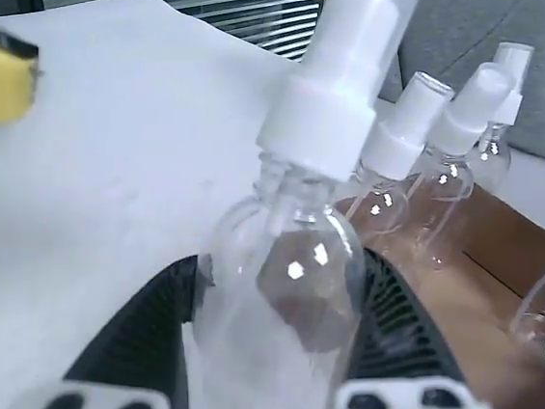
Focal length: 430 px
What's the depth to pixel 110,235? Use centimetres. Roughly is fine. 32 centimetres
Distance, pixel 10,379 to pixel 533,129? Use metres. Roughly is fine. 0.47 metres
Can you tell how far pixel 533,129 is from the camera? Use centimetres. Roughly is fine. 43 centimetres
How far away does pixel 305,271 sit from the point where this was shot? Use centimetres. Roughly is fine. 10 centimetres
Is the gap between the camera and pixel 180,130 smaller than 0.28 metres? no
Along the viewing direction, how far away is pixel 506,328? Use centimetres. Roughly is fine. 28 centimetres
